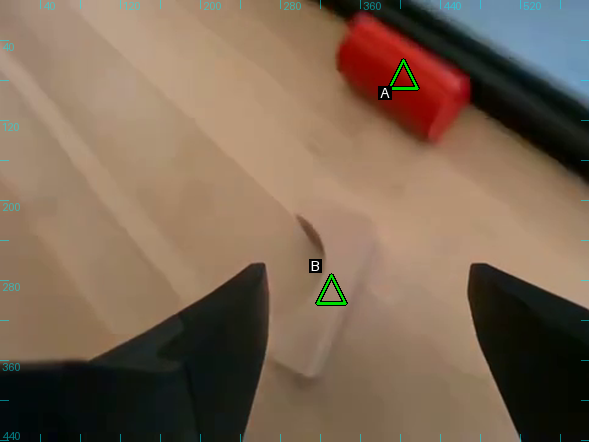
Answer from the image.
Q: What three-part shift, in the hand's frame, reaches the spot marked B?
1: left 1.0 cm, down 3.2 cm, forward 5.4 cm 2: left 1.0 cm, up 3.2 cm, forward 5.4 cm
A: 1
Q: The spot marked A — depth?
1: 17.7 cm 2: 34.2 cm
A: 1
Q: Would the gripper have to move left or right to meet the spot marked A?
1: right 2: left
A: 1
